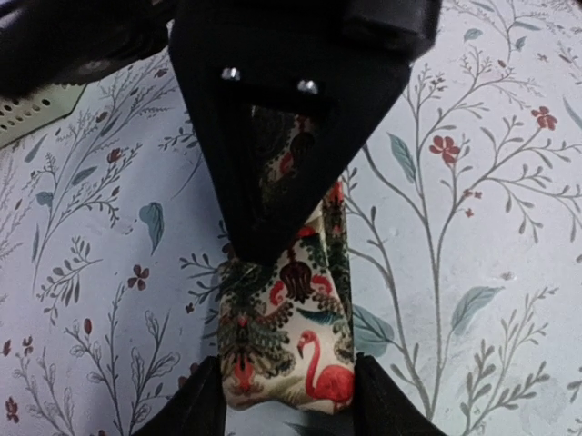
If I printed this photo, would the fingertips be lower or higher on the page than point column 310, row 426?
higher
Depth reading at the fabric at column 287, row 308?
~0.086 m
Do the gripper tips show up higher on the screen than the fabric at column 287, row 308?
no
